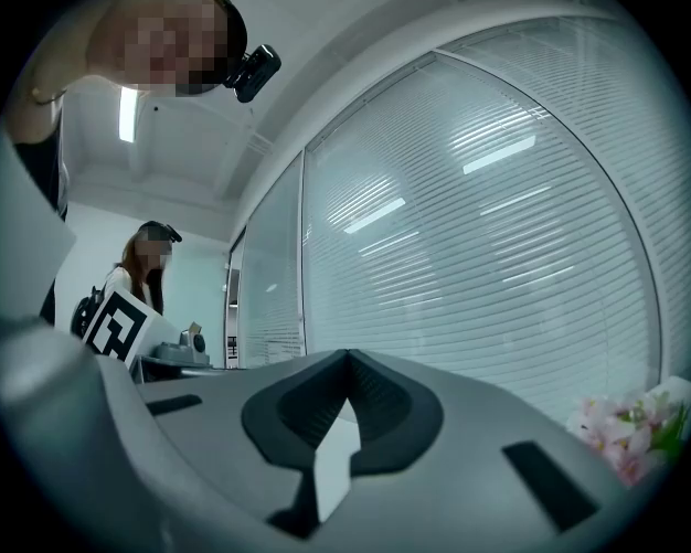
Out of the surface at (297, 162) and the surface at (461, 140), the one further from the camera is the surface at (297, 162).
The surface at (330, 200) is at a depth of 70.1 cm.
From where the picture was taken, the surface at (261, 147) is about 168.5 cm away.
